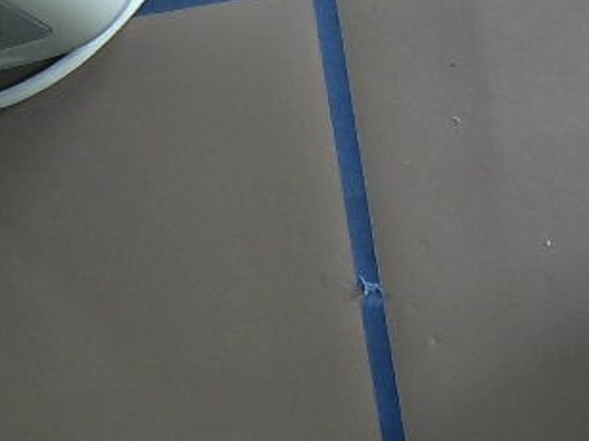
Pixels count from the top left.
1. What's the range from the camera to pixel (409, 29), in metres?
0.369 metres
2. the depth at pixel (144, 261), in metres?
0.381 metres
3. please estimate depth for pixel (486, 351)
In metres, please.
0.358 metres
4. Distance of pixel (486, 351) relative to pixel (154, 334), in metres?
0.138 metres
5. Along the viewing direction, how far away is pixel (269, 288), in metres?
0.372 metres
